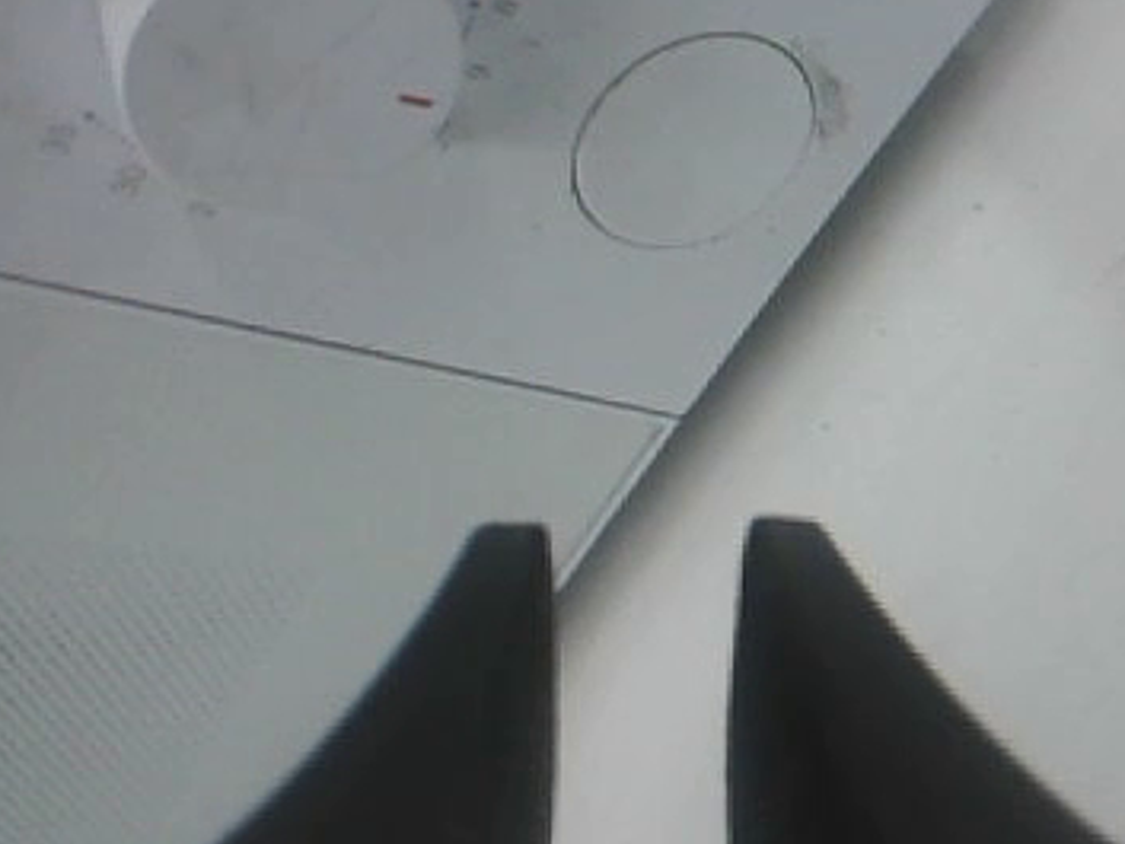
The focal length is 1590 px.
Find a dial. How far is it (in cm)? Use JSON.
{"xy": [288, 36], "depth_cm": 17.0}
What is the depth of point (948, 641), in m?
0.22
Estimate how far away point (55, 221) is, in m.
0.19
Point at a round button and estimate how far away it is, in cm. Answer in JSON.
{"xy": [699, 141], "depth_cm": 21.9}
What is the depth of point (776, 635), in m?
0.10
